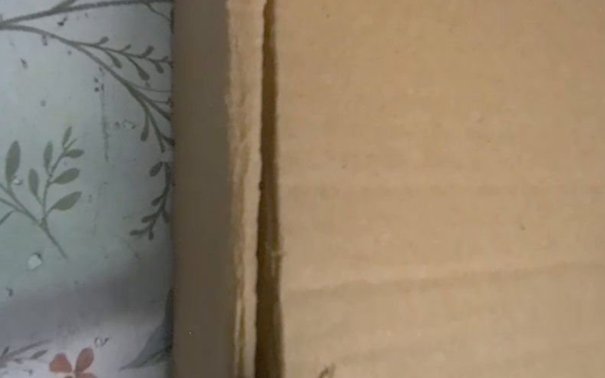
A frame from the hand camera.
the spot at (456, 94) further than 200 millimeters from cam
Answer in JSON.
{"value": false}
Work out how far the spot at (533, 287) is from the camera's viewpoint. Measure in millimeters. Answer in JSON.
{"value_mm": 148}
please estimate depth for the spot at (355, 230)
Measure in millimeters. Answer in JSON.
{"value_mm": 125}
How far back from the lens is the spot at (447, 101), in millimeters? Answer in JSON.
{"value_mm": 135}
the depth at the spot at (27, 88), in millimeters? Answer in JSON.
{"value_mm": 126}
